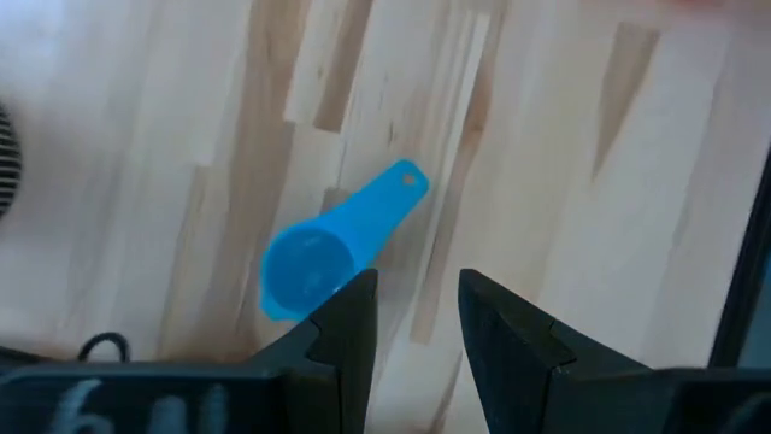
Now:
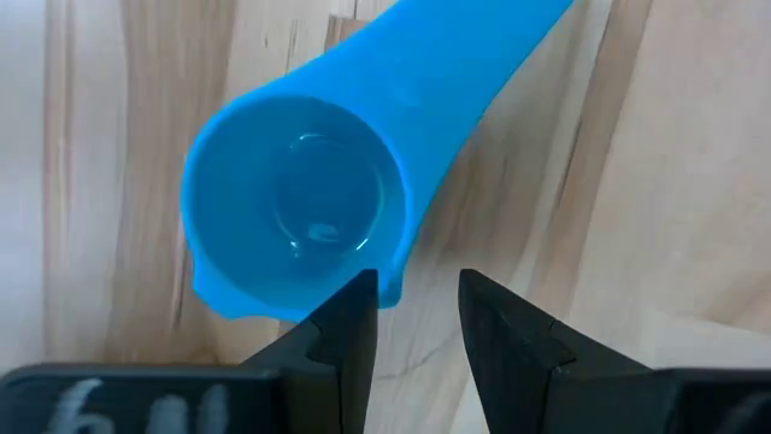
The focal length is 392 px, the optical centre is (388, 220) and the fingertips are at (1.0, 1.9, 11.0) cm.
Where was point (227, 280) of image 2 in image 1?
[276, 302]
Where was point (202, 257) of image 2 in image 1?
[271, 290]
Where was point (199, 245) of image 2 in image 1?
[269, 285]
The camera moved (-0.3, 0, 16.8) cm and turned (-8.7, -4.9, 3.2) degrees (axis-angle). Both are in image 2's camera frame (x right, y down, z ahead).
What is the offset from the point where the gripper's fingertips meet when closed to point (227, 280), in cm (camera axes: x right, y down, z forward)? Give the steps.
Match in image 1: (276, 302)
Lens distortion: small
With the camera's turn undone = (276, 302) rotated by (8.7, 4.9, -3.2) degrees = (316, 245)
Parallax in x = 316 - 227 = 89 px
Pixels from centre = 316 - 388 = -72 px
Depth = (focal length * move right - pixels from centre * move ahead) / parallax = (392 * (-0.3) - (-72) * 16.8) / 89 = (-117.6 - (-1209.6)) / 89 = 1092 / 89 = 12.3 cm
Right of the camera = (x - centre x) * depth / focal length = (227 - 388) * 12.3 / 392 = -5.1 cm
Down from the camera = (y - centre y) * depth / focal length = (280 - 220) * 12.3 / 392 = 1.9 cm
Offset = (right, down, depth) - fingertips = (-5.1, 1.9, 12.3) - (1.0, 1.9, 11.0) = (-6.1, 0.0, 1.3) cm
Would closing now pinch that exact spot? no
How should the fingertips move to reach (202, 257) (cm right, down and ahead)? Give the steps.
Match in image 1: (271, 290)
Lens distortion: small
With the camera's turn undone = (271, 290) rotated by (8.7, 4.9, -3.2) degrees = (311, 234)
Parallax in x = 311 - 202 = 109 px
Pixels from centre = 311 - 388 = -77 px
Depth = (focal length * move right - pixels from centre * move ahead) / parallax = (392 * (-0.3) - (-77) * 16.8) / 109 = (-117.6 - (-1293.6)) / 109 = 1176 / 109 = 10.8 cm
Right of the camera = (x - centre x) * depth / focal length = (202 - 388) * 10.8 / 392 = -5.1 cm
Down from the camera = (y - centre y) * depth / focal length = (257 - 220) * 10.8 / 392 = 1.0 cm
Offset = (right, down, depth) - fingertips = (-5.1, 1.0, 10.8) - (1.0, 1.9, 11.0) = (-6.1, -0.9, -0.2) cm
Would closing now pinch that exact spot? no
